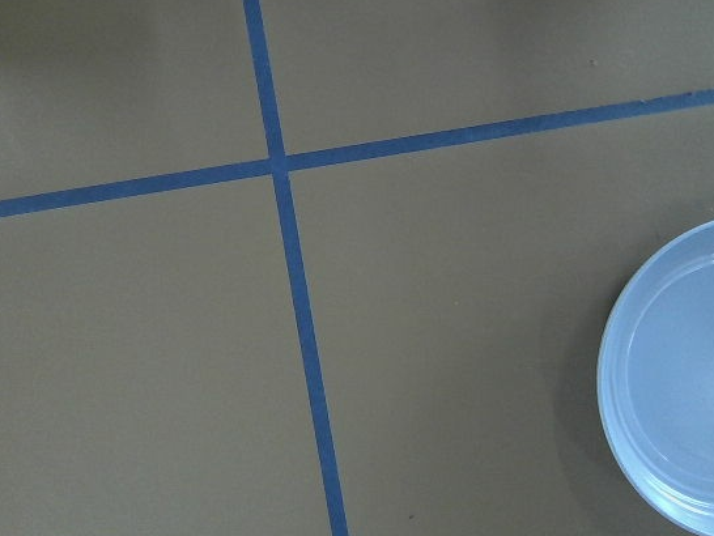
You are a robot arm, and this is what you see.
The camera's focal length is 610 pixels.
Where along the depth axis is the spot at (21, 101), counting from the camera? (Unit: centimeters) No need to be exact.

It's about 37 centimeters away.

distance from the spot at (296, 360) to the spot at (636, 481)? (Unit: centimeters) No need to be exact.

Looks like 22 centimeters.

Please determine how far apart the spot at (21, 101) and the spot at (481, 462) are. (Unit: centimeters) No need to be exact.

About 36 centimeters.

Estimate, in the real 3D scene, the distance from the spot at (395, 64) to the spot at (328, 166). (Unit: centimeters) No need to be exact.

About 8 centimeters, straight-line.

